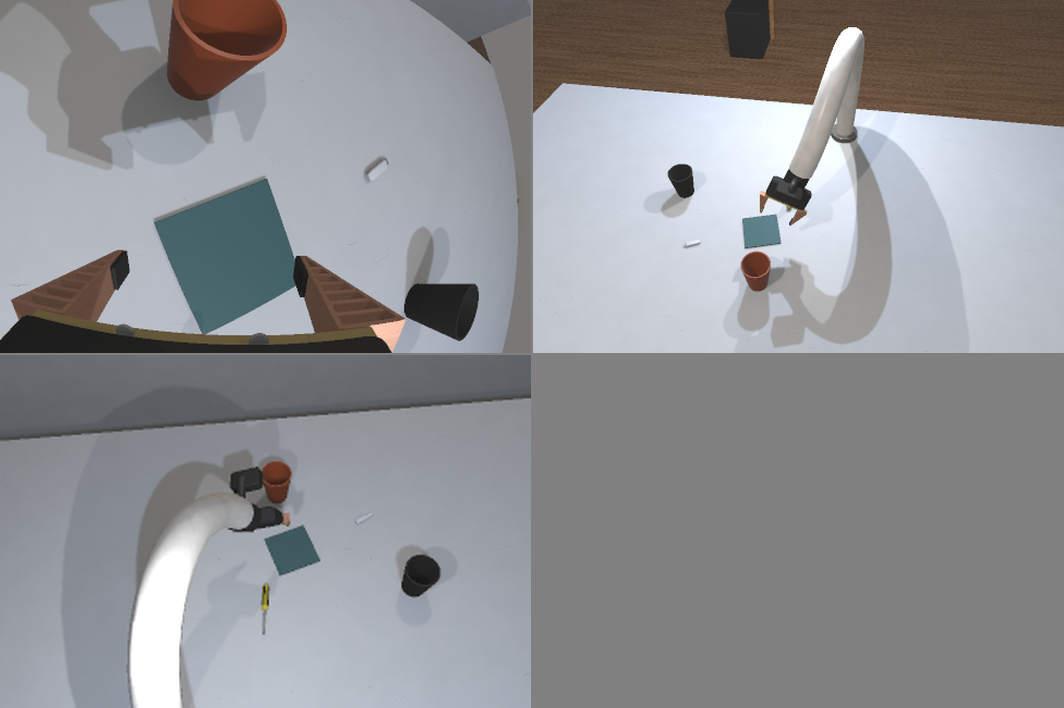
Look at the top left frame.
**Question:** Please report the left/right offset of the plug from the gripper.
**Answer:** 0.16 meters to the right to line up with the plug.

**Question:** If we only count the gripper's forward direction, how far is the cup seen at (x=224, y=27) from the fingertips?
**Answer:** 0.10 meters in the pointing direction.

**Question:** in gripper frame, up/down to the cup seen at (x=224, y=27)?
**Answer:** 0.14 meters up in the wrist view.

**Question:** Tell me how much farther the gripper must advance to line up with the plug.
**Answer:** 0.16 meters ahead.

